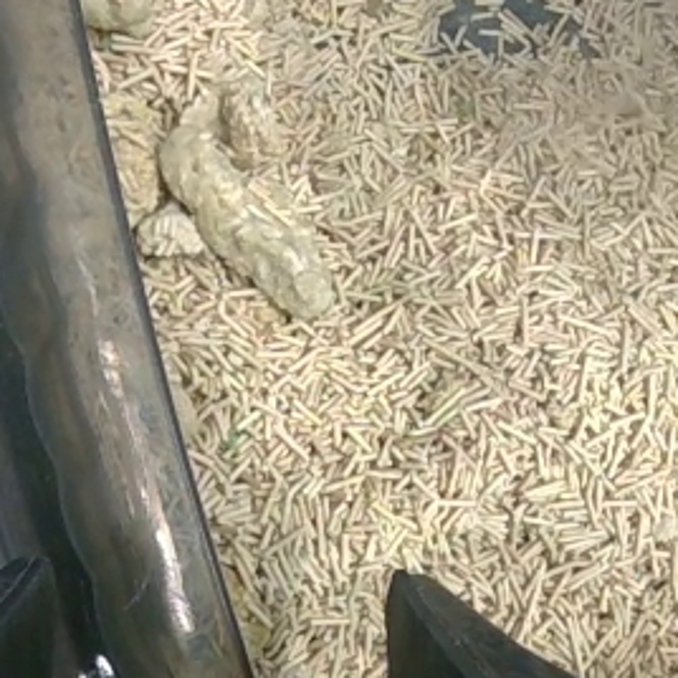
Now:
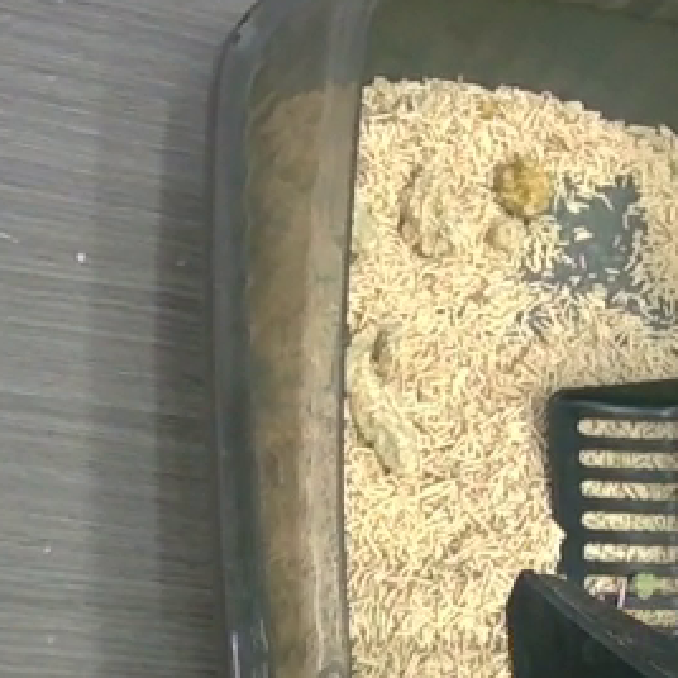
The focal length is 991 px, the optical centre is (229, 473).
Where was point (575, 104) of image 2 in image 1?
out of view
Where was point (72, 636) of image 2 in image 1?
out of view
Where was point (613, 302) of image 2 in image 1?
out of view
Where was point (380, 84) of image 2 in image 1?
out of view
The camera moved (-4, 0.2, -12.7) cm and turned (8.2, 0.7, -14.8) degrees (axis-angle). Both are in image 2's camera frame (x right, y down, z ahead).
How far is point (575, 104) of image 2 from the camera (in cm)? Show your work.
Same point in image 1: out of view, so can't triangulate
Depth by eye ≈ 40.2 cm
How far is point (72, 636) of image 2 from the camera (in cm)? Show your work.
Same point in image 1: out of view, so can't triangulate
Depth by eye ≈ 32.9 cm
